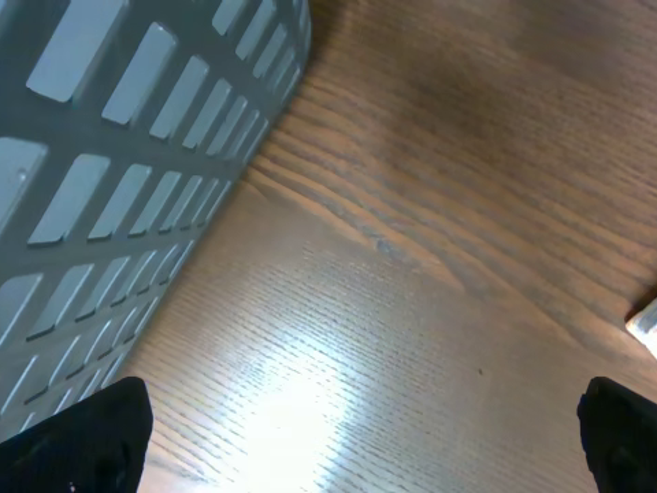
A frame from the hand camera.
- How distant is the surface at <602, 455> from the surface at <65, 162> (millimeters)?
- Roughly 141mm.
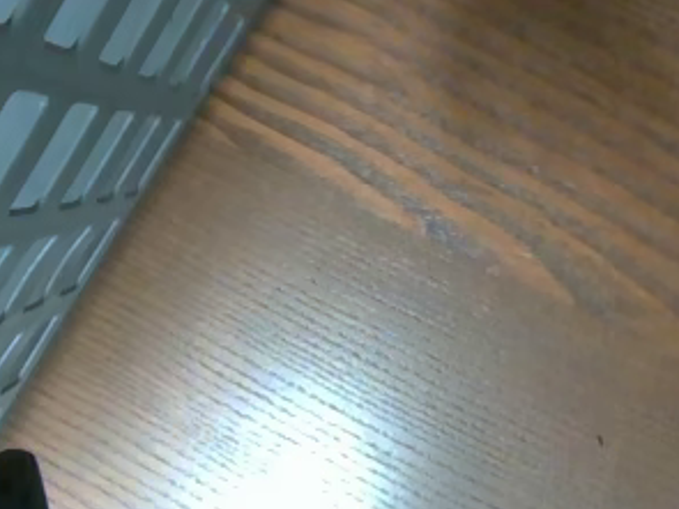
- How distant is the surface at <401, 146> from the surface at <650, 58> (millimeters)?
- Roughly 95mm.
